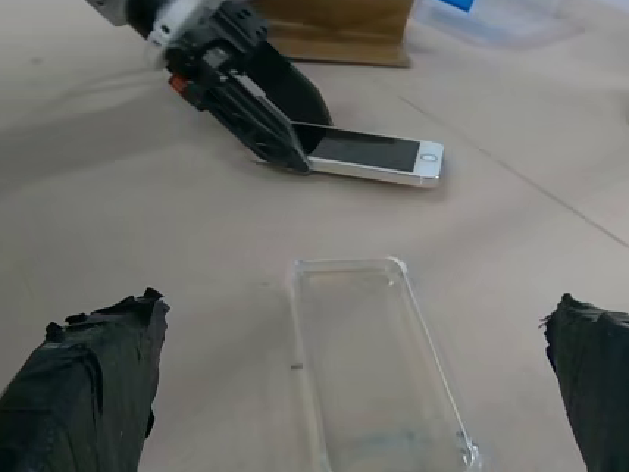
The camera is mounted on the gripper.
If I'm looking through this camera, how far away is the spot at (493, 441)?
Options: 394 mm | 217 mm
217 mm
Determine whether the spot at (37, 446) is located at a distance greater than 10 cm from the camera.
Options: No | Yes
No
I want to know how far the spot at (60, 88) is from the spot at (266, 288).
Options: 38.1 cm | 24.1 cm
24.1 cm
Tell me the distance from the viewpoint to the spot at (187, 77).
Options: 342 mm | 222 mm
342 mm
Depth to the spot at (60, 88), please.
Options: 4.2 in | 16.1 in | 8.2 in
16.1 in
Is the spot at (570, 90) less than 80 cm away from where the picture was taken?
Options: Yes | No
Yes
